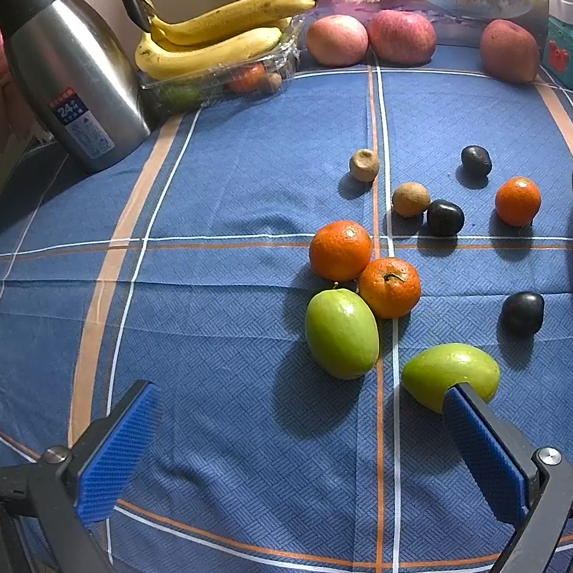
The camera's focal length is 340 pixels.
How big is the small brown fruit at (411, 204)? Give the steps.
True span ≈ 2.6 cm
Endpoints: (411, 181), (411, 218)
Span in pixels = 218 - 181 = 37 px
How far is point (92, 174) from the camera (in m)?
0.35
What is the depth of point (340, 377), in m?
0.18
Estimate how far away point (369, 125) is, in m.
0.28
